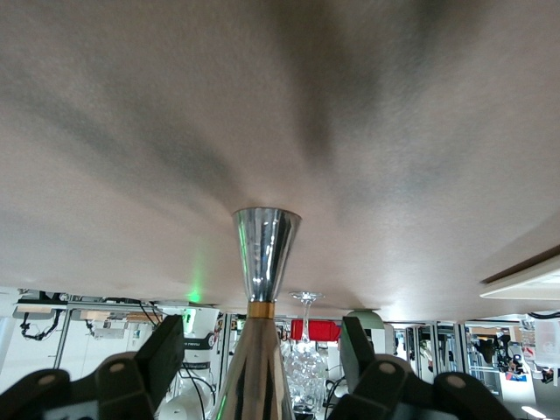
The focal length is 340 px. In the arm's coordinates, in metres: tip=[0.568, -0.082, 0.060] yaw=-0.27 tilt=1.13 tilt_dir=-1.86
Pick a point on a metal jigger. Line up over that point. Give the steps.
Metal jigger: at (265, 253)
Where the gripper would land: (261, 342)
Offset right in the picture ≈ -0.001 m
Offset up in the picture ≈ -0.005 m (measured in the arm's xy plane; from this camera angle, the point appears above the landing spot)
Picture right, in the arm's axes = (cos(yaw), sin(yaw)) = (cos(-0.27), sin(-0.27)) = (0.964, -0.267)
Picture up, in the arm's axes = (-sin(yaw), cos(yaw)) = (0.267, 0.964)
Move = offset right · picture right + offset up · picture up = -0.001 · (0.964, -0.267) + (-0.005) · (0.267, 0.964) = (-0.002, -0.005) m
Goal = tip + move = (0.568, -0.082) + (-0.002, -0.005) = (0.566, -0.087) m
Length of the move = √((-0.002)² + (-0.005)²) = 0.005 m
Lined up to begin with (within 0.02 m)? 0.005 < 0.02, so yes
